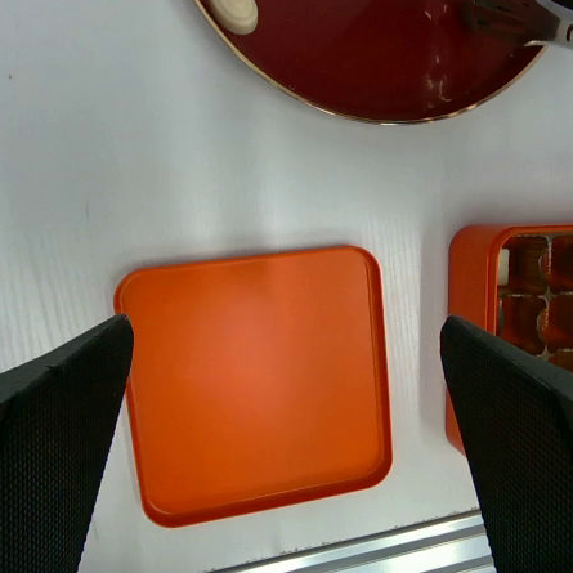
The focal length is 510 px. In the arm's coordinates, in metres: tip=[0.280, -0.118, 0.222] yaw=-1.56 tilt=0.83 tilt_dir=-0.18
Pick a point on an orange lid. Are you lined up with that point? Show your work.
Orange lid: at (258, 386)
Spot straight below the gripper: (228, 274)
Gap right in the image ~ 0.021 m
Gap up in the image ~ -0.082 m
Image right, in the arm's axes = (cos(yaw), sin(yaw)) = (cos(-1.56), sin(-1.56)) = (0.011, -1.000)
Image up, in the arm's axes = (-sin(yaw), cos(yaw)) = (1.000, 0.011)
Move = gap right * image right + gap up * image up = 0.021 * (0.011, -1.000) + (-0.082) * (1.000, 0.011) = (-0.082, -0.022) m
New position = tip + move = (0.280, -0.118) + (-0.082, -0.022) = (0.198, -0.140) m
Length of the move = sqrt((-0.082)**2 + (-0.022)**2) = 0.085 m
Lined up (within 0.02 m)? 0.085 >= 0.02, so no
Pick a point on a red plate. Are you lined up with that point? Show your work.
Red plate: at (366, 39)
Spot straight below the gripper: (228, 274)
Gap right in the image ~ 0.097 m
Gap up in the image ~ 0.164 m
Image right, in the arm's axes = (cos(yaw), sin(yaw)) = (cos(-1.56), sin(-1.56)) = (0.011, -1.000)
Image up, in the arm's axes = (-sin(yaw), cos(yaw)) = (1.000, 0.011)
Move = gap right * image right + gap up * image up = 0.097 * (0.011, -1.000) + 0.164 * (1.000, 0.011) = (0.165, -0.095) m
New position = tip + move = (0.280, -0.118) + (0.165, -0.095) = (0.445, -0.213) m
Length of the move = sqrt(0.165**2 + (-0.095)**2) = 0.190 m
Lined up (within 0.02 m)? 0.190 >= 0.02, so no
